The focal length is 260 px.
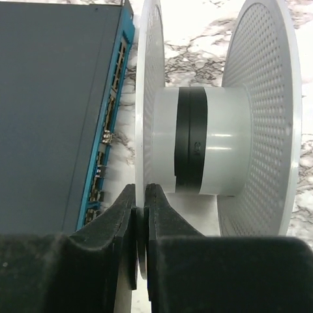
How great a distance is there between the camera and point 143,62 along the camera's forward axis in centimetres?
11.3

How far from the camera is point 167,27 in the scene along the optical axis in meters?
0.32

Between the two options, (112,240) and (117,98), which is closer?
(112,240)

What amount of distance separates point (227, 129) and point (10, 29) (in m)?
0.31

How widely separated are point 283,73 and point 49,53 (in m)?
0.27

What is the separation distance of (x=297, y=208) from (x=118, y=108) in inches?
9.30

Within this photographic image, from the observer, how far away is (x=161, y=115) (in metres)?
0.17

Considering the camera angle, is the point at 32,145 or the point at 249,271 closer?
the point at 249,271

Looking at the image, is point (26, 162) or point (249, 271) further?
point (26, 162)

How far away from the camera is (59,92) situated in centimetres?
29.4

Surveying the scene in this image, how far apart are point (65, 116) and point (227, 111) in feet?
0.63

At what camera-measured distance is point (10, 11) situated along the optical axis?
12.53 inches

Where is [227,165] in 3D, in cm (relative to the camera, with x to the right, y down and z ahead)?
(4.6, 0.6, 16.6)

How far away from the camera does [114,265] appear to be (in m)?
0.07

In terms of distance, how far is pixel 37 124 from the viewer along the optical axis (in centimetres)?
29.4

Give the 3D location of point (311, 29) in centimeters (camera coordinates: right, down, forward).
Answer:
(17.7, -14.6, 29.1)

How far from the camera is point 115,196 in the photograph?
0.31 m

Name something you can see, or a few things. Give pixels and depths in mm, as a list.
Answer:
- white perforated plastic spool (211, 140): 165 mm
